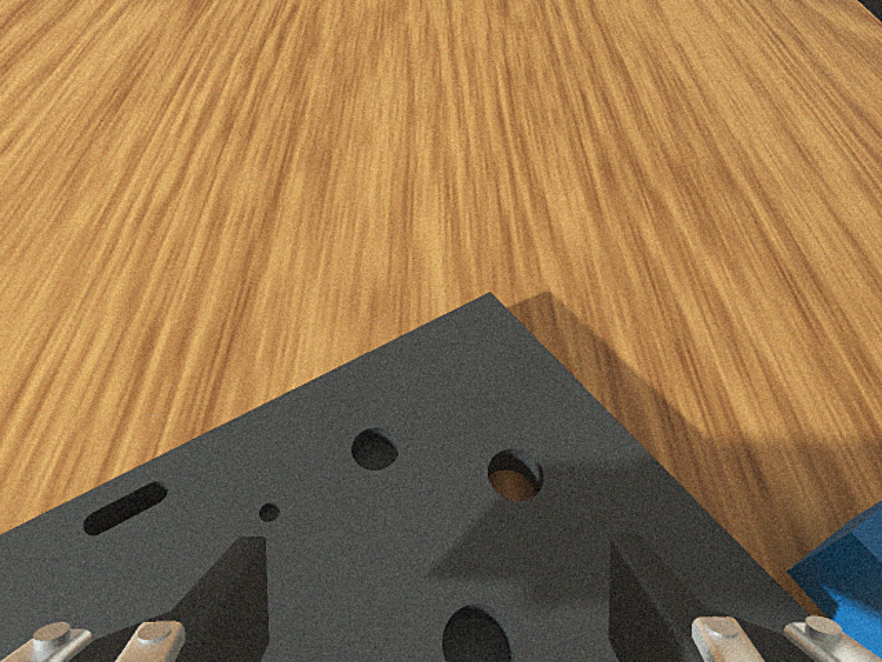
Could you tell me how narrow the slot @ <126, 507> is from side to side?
0.3 in

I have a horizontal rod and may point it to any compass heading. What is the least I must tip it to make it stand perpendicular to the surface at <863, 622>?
0°

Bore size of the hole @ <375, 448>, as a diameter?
0.6 in

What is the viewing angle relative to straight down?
39°

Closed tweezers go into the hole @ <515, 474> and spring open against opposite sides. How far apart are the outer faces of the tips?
0.7 in

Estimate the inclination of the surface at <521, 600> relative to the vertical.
90°

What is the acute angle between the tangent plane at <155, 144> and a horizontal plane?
0°

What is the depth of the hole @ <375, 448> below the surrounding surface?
0.4 in

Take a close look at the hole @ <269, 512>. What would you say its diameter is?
0.2 in

